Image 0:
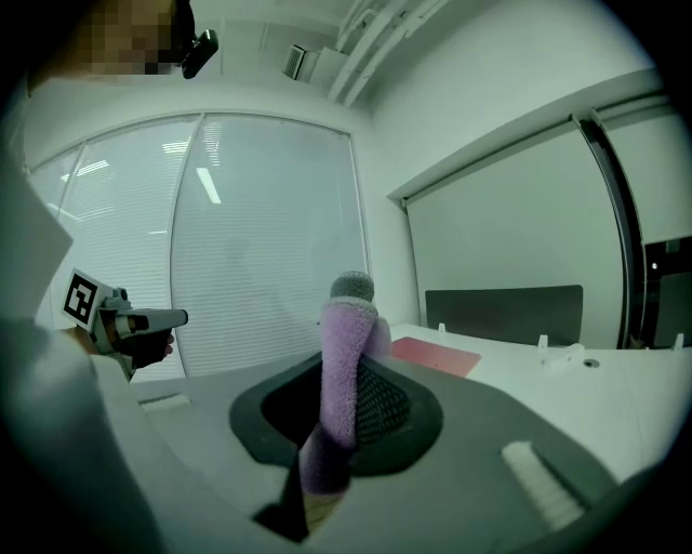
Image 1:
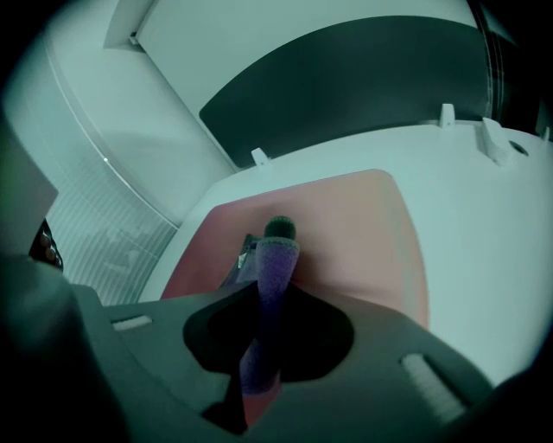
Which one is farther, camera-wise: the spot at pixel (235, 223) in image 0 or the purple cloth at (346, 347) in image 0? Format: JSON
{"estimate": "spot at pixel (235, 223) in image 0"}

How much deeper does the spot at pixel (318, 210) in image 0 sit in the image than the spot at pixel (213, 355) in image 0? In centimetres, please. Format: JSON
{"estimate_cm": 36.1}

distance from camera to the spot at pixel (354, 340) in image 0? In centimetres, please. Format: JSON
{"estimate_cm": 9.1}

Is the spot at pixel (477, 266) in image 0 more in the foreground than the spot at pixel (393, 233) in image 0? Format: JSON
{"estimate": true}

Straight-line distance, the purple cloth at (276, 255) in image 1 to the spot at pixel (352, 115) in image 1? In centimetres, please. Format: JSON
{"estimate_cm": 36.2}

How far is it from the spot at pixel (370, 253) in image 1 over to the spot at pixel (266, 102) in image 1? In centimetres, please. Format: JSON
{"estimate_cm": 38.2}

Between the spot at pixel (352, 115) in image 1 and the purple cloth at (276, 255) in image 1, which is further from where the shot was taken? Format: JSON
{"estimate": "spot at pixel (352, 115) in image 1"}

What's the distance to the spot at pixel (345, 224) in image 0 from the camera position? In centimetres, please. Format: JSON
{"estimate_cm": 116.0}

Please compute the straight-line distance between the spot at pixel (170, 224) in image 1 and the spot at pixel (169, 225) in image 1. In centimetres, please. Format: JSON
{"estimate_cm": 0.6}

